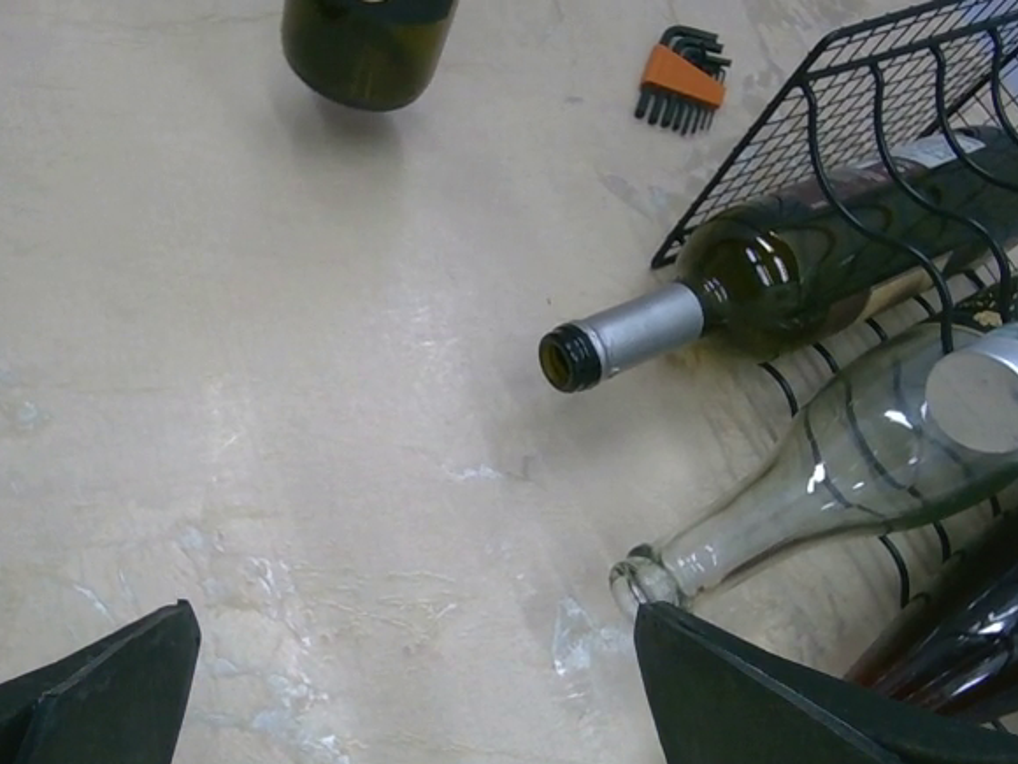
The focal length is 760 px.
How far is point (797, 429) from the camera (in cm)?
33.0
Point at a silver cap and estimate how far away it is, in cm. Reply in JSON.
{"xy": [1011, 385], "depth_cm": 21.3}
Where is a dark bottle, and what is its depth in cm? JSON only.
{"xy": [365, 44], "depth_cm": 32.4}
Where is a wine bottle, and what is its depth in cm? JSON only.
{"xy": [1011, 636], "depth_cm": 30.1}
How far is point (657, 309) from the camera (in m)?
0.323
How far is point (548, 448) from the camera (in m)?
0.360
